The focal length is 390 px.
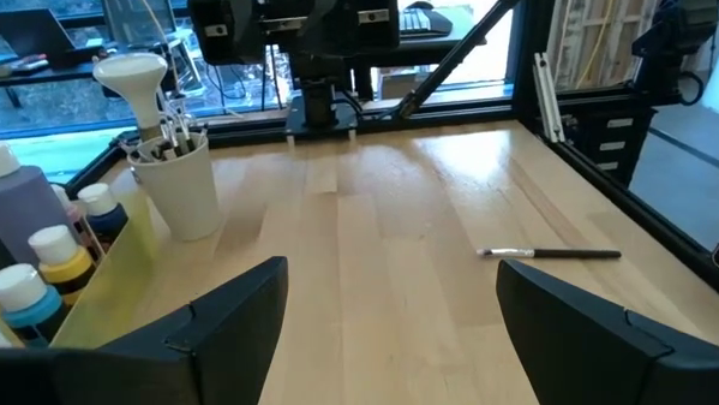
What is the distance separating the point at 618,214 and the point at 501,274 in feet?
1.384

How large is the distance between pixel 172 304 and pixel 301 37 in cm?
27.3

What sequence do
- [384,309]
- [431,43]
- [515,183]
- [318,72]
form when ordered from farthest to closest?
[431,43] → [318,72] → [515,183] → [384,309]

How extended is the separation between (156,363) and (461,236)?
40.5 cm

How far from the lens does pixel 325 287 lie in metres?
0.376

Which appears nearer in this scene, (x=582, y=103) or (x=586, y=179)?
(x=586, y=179)

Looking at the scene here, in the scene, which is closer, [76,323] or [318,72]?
[76,323]

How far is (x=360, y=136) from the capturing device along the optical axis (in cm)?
68.7

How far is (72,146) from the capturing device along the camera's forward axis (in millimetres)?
3004

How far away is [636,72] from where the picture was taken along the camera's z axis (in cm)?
70.1

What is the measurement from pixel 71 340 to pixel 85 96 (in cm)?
352.0

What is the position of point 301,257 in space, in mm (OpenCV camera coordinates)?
(-62, 59, 416)

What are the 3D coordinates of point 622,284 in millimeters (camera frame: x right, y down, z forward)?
(240, 74, 353)

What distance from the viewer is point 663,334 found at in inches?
2.55

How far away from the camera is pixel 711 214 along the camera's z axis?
184.6 centimetres

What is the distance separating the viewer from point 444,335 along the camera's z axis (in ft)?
1.045

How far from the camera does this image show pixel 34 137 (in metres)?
3.178

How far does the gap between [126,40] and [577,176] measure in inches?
126.08

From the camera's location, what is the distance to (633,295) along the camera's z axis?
0.341 meters

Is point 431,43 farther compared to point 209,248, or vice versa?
point 431,43

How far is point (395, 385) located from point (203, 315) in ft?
0.820

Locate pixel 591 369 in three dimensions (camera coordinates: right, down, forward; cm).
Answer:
(4.2, 3.0, 7.0)

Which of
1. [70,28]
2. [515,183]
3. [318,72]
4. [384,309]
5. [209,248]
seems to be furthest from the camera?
[70,28]
